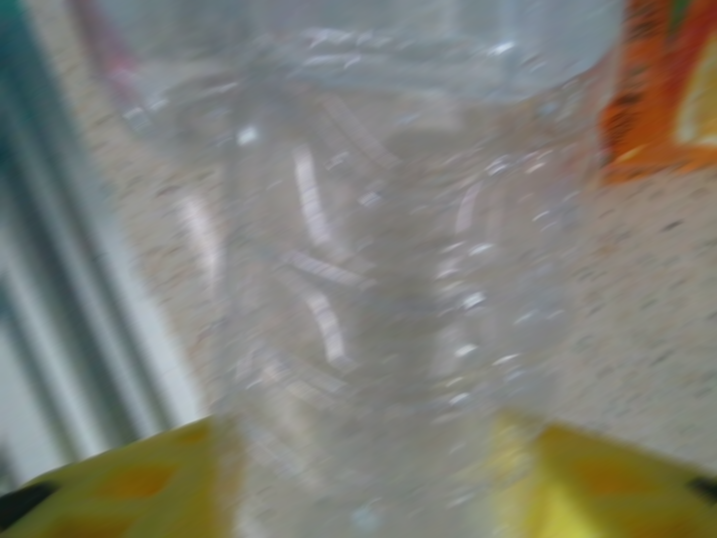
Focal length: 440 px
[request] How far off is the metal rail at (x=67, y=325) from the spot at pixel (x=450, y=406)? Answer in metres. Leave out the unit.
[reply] 0.153
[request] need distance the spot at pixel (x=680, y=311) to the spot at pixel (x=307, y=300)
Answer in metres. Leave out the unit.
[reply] 0.132
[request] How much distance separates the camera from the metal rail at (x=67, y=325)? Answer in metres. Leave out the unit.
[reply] 0.175
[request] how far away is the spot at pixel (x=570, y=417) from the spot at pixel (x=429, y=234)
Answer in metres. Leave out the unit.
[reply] 0.083
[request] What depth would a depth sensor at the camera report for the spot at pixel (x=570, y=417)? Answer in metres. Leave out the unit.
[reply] 0.157
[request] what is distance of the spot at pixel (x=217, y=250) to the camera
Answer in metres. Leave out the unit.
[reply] 0.165
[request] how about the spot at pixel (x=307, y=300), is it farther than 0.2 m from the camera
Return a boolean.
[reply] False
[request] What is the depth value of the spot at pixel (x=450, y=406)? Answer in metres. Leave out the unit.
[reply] 0.152
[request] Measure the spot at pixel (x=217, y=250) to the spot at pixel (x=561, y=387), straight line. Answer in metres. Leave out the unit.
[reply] 0.135
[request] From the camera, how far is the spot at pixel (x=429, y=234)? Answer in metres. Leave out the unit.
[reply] 0.154
